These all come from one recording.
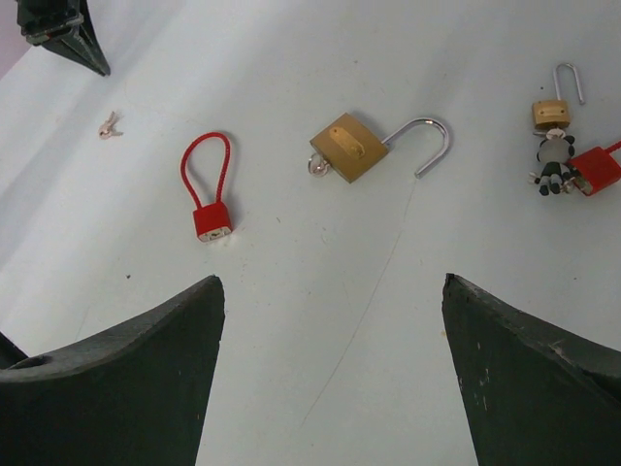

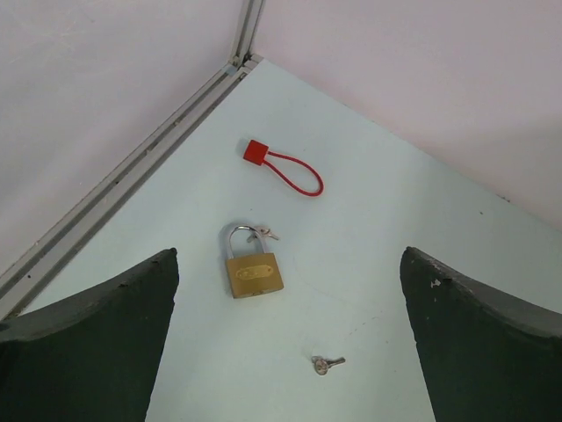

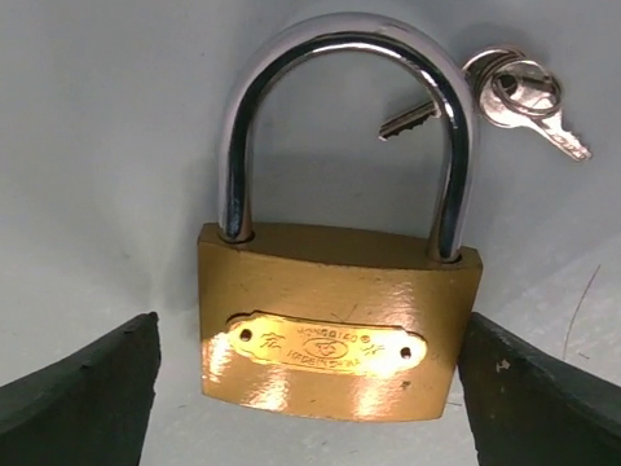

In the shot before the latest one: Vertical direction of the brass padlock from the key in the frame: up
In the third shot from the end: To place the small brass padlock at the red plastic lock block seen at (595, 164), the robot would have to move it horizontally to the right in the image.
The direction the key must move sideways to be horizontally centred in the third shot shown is left.
